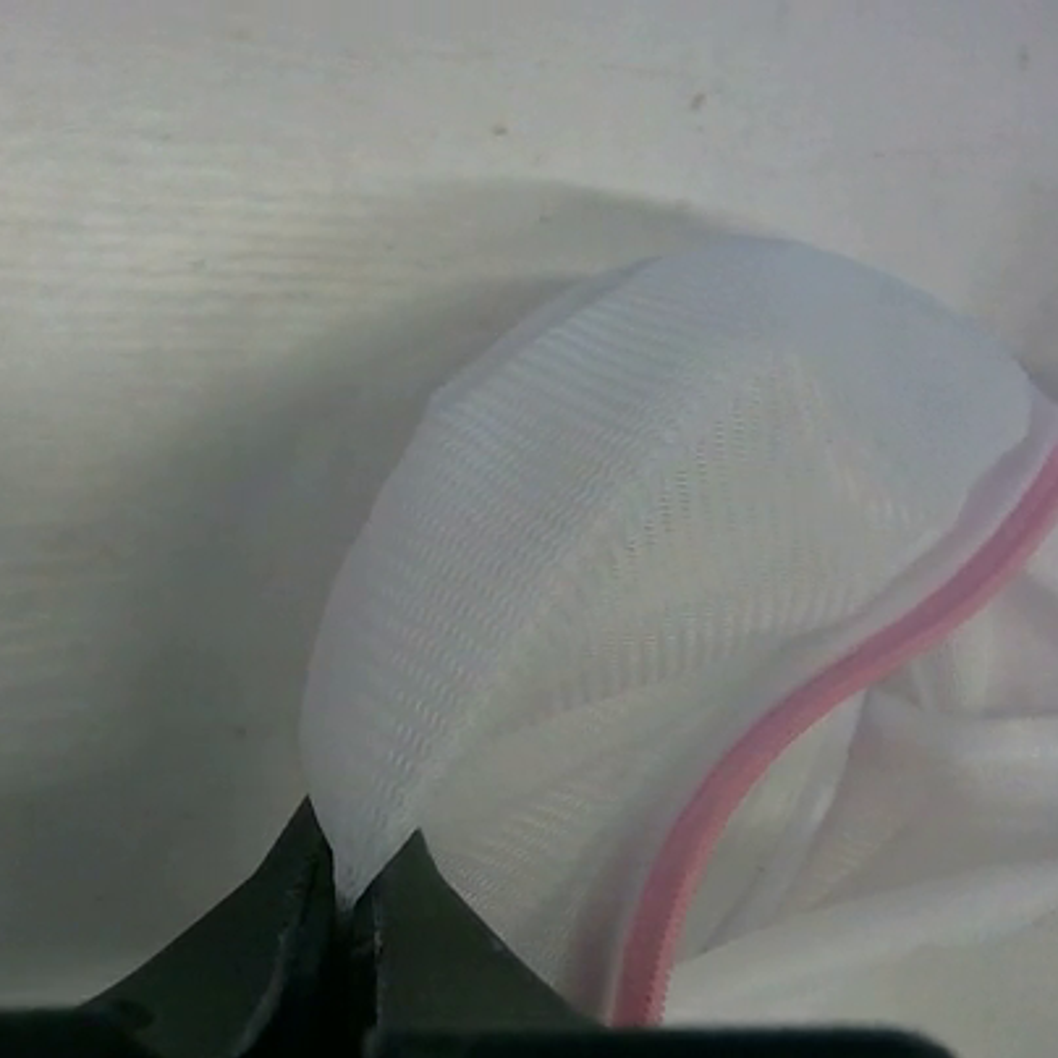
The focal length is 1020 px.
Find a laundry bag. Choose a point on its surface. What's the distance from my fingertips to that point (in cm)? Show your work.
Where the fingertips would meet: at (374, 805), depth ≈ 14.8 cm
Laundry bag: at (766, 653), depth ≈ 19.6 cm
Ahead = object depth − fingertip depth = 19.6 − 14.8 = 4.8 cm
Right of the fingertips ≈ 7.3 cm
Down from the fingertips ≈ -2.1 cm
Distance = √(ahead² + right² + down²) = √(4.8² + 7.3² + (-2.1)²) = 9.0 cm
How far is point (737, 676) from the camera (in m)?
0.19
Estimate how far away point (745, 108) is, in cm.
18.8
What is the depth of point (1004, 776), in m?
0.26
